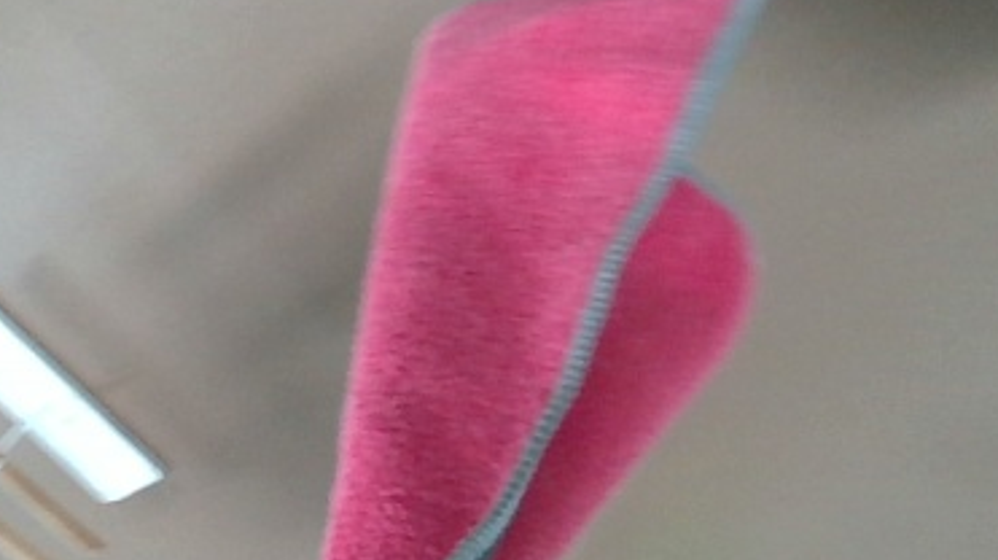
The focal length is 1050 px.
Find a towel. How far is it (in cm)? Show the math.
Position in the image: (558, 284)
Endpoints: (360, 324), (692, 394)
Size in pixels = √((692 - 360)² + (394 - 324)²) = 339 px
Actual size ≈ 6.4 cm
Depth = focal length · actual size / size in pixels = 1050 · 6.4 / 339 = 19.8 cm
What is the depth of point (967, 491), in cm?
63.1
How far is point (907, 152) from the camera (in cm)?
51.4
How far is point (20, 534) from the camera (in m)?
1.275
